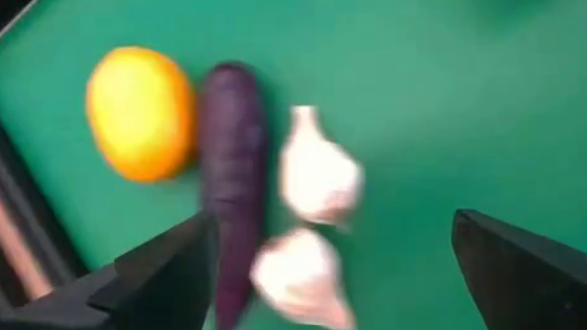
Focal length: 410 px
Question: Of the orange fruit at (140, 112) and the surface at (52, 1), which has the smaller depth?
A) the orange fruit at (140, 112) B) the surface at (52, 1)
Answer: A

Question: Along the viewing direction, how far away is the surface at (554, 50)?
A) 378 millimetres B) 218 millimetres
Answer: B

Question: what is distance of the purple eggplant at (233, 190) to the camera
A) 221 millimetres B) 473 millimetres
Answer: A

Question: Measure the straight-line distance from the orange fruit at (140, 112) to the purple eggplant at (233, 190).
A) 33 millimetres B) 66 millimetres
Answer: B

